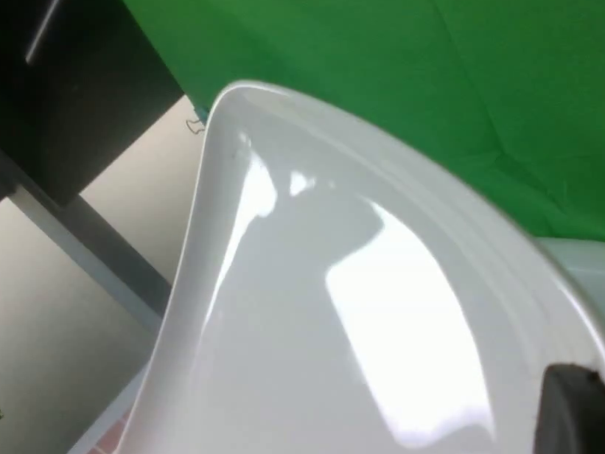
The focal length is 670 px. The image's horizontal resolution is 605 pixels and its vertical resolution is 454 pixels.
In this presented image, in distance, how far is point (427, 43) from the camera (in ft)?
1.33

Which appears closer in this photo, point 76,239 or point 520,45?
point 520,45

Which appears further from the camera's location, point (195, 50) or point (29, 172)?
point (29, 172)

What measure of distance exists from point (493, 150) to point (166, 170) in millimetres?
1598

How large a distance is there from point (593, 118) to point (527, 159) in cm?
6.1

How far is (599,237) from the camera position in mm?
418

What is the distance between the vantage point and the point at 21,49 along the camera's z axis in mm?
788

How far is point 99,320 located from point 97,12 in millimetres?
1155

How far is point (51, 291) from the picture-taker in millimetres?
1742

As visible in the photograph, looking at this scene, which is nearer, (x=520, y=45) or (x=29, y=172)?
(x=520, y=45)

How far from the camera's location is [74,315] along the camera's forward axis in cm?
177.2

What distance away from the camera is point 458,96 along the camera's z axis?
41.9 centimetres

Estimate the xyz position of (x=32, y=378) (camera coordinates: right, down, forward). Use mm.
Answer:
(-665, 376, 1719)

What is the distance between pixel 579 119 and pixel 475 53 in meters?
0.07

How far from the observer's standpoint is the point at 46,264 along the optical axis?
1.74 metres

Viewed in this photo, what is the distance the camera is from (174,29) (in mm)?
603

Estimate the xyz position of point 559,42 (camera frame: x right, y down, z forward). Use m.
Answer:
(0.133, -0.096, 0.339)

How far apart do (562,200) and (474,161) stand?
0.06m

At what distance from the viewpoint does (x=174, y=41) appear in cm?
61.9

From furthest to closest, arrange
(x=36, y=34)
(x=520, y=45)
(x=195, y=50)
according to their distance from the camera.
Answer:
1. (x=36, y=34)
2. (x=195, y=50)
3. (x=520, y=45)

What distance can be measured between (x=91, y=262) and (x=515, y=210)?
1.44 m

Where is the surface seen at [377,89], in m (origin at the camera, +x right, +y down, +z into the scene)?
(0.053, -0.096, 0.467)

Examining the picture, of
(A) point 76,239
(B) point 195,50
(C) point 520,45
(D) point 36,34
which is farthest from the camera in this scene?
(A) point 76,239
